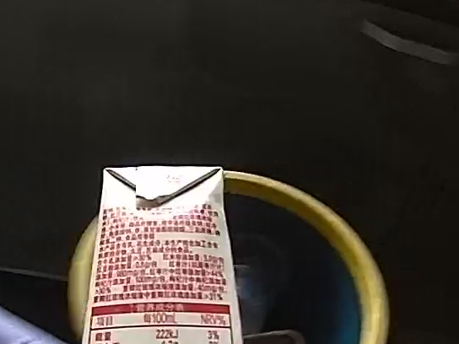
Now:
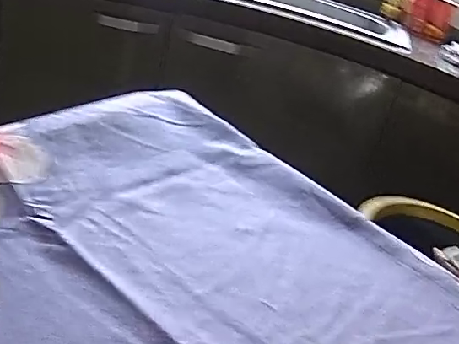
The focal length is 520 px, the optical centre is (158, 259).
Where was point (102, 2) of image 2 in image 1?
out of view
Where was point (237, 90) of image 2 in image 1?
out of view
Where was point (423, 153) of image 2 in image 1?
[223, 50]
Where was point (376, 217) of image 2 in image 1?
hidden
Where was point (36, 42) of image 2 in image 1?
out of view
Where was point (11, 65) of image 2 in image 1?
out of view
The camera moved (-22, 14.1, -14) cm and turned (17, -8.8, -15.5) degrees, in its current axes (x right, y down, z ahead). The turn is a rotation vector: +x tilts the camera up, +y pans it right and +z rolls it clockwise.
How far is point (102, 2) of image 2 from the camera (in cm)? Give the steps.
In image 1: out of view, so can't triangulate
Depth by eye ≈ 87.3 cm
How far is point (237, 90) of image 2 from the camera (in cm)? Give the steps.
In image 1: out of view, so can't triangulate
Depth by eye ≈ 86.0 cm
